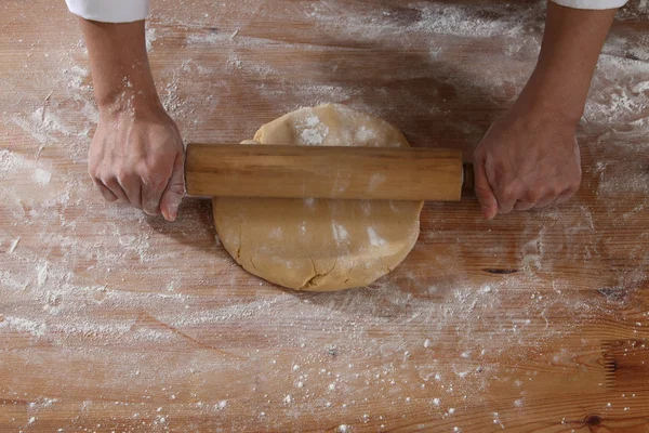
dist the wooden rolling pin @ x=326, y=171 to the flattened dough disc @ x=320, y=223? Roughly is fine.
The actual distance between the wooden rolling pin @ x=326, y=171 and the flattened dough disc @ x=320, y=223 is close to 6 cm.

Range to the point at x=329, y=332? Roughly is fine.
The point at x=329, y=332 sits 82 cm from the camera.

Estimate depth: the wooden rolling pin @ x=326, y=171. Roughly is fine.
From where the picture was taken, the wooden rolling pin @ x=326, y=171 is about 80 cm away.

